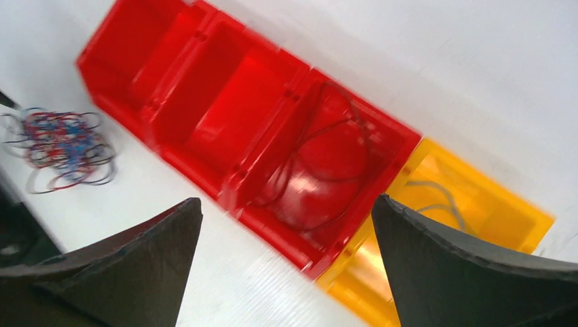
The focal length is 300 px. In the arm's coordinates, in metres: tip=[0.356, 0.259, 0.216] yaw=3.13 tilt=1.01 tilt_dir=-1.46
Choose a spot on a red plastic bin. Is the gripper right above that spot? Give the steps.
Red plastic bin: at (334, 148)
Spot straight below the gripper: (320, 200)
Gap right in the image ≈ 0.017 m
Gap up in the image ≈ 0.060 m
Image right, in the arm's axes = (cos(yaw), sin(yaw)) = (cos(3.13), sin(3.13)) = (-1.000, 0.012)
Image up, in the arm's axes = (-sin(yaw), cos(yaw)) = (-0.012, -1.000)
Move = gap right × image right + gap up × image up = 0.017 × (-1.000, 0.012) + 0.060 × (-0.012, -1.000) = (-0.018, -0.060) m
Target = tip + move = (0.356, 0.259) + (-0.018, -0.060) = (0.338, 0.199) m
Length of the move = √((-0.018)² + (-0.060)²) = 0.063 m
Lined up (within 0.02 m)? 0.063 ≥ 0.02, so no
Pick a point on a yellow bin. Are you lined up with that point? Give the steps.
Yellow bin: at (438, 185)
Spot straight below the gripper: (320, 200)
Gap right in the image ≈ 0.130 m
Gap up in the image ≈ 0.016 m
Image right, in the arm's axes = (cos(yaw), sin(yaw)) = (cos(3.13), sin(3.13)) = (-1.000, 0.012)
Image up, in the arm's axes = (-sin(yaw), cos(yaw)) = (-0.012, -1.000)
Move = gap right × image right + gap up × image up = 0.130 × (-1.000, 0.012) + 0.016 × (-0.012, -1.000) = (-0.130, -0.014) m
Target = tip + move = (0.356, 0.259) + (-0.130, -0.014) = (0.226, 0.245) m
Length of the move = √((-0.130)² + (-0.014)²) = 0.131 m
Lined up (within 0.02 m)? 0.131 ≥ 0.02, so no
